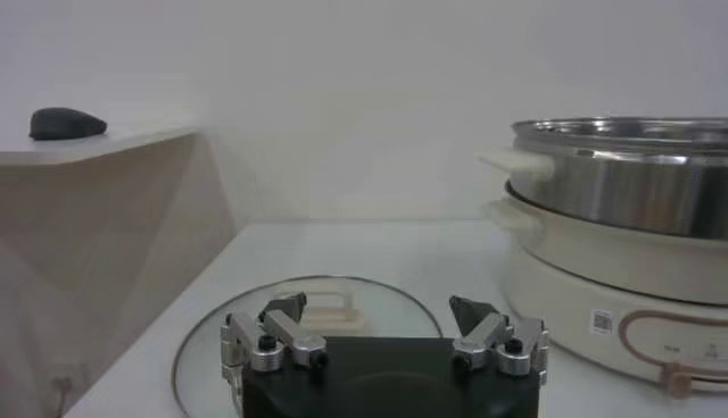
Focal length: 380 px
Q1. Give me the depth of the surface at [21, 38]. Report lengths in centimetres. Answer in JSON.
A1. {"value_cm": 66.2}

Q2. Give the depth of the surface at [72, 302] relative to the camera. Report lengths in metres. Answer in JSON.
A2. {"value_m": 0.859}

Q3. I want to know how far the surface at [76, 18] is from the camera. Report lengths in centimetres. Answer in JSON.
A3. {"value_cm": 65.3}

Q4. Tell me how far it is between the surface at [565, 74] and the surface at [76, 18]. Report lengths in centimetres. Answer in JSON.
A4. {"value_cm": 89.0}

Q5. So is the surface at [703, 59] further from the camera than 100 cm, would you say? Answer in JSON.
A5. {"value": false}

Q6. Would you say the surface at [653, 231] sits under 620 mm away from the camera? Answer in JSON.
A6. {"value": true}

